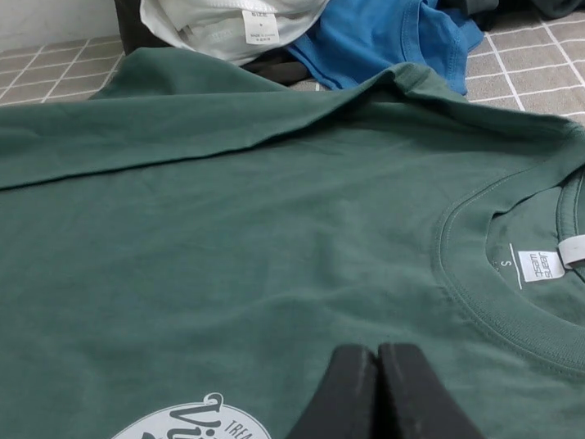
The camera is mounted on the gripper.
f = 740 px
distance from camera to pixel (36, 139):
0.57m
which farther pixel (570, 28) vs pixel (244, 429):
pixel (570, 28)
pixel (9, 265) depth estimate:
0.46m
